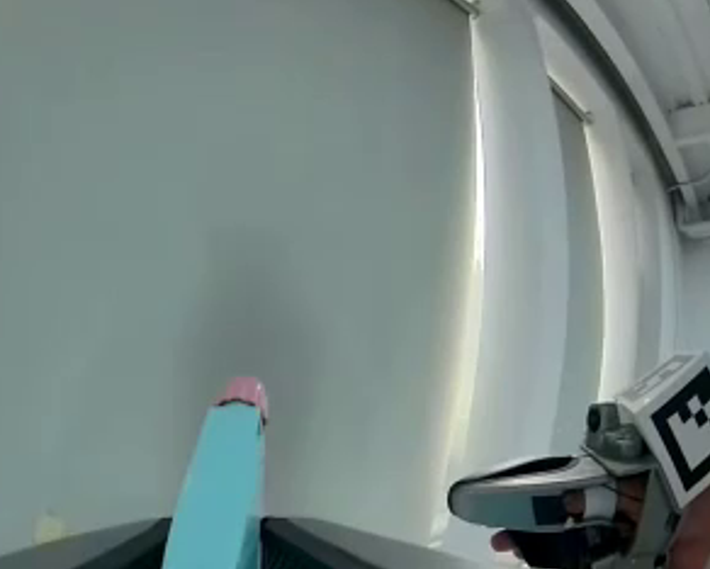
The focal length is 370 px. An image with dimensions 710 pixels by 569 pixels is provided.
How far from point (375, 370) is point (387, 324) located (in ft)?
0.388

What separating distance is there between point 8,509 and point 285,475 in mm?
560

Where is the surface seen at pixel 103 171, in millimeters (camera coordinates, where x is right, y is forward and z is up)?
(-415, 527, 213)

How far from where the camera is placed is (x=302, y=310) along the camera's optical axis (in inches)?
30.50

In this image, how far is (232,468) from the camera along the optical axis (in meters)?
0.084

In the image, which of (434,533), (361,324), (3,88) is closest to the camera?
(3,88)

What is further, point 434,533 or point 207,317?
point 434,533

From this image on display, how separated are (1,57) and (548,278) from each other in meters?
1.431

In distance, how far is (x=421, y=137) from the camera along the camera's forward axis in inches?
42.56

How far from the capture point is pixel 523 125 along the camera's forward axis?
1.209 meters

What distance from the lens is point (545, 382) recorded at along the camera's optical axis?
1106 millimetres

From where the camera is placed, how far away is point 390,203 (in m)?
0.968

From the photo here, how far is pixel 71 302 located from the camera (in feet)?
1.552

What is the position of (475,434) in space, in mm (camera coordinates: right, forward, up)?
(395, 1127, -452)

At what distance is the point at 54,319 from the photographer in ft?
1.481

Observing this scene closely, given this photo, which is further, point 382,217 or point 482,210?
point 482,210

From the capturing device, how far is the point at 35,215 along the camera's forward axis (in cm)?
44.5

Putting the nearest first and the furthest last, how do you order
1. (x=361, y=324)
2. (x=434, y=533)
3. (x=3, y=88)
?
(x=3, y=88) → (x=361, y=324) → (x=434, y=533)

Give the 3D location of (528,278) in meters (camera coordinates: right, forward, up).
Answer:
(0.519, 1.125, 0.026)

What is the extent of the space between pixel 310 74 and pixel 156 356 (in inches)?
28.86

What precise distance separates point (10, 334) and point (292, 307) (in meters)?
0.535

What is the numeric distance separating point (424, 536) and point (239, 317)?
3.073 ft

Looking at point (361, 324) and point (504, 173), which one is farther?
point (504, 173)
